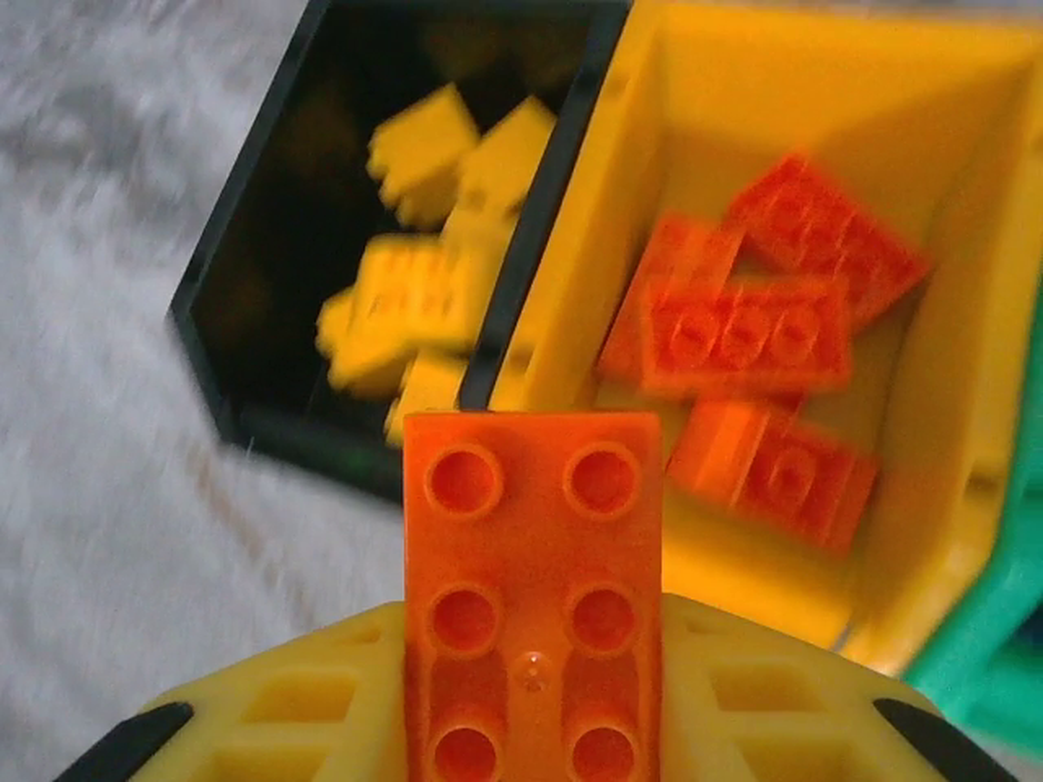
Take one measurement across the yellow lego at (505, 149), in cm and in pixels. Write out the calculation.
Actual span ≈ 4.8 cm
Edge pixels: (481, 209), (525, 100)
Apparent span = √((525 − 481)² + (209 − 100)²) = 118 px
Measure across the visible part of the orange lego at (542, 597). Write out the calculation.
Actual span ≈ 2.8 cm
Edge pixels: (406, 597), (659, 597)
Apparent span = 659 − 406 = 253 px
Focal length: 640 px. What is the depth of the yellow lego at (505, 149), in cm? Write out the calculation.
Depth = focal length × actual span / apparent span = 640 × 4.8 / 118 = 26.0 cm
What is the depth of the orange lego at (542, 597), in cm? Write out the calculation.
Depth = focal length × actual span / apparent span = 640 × 2.8 / 253 = 7.1 cm
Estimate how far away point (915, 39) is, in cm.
17.1
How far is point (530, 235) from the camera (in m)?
0.184
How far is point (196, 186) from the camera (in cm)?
33.1
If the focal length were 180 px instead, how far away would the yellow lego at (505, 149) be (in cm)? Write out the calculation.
Depth = focal length × actual span / apparent span = 180 × 4.8 / 118 = 7.3 cm
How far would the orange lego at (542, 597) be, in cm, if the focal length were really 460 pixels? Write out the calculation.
Depth = focal length × actual span / apparent span = 460 × 2.8 / 253 = 5.1 cm
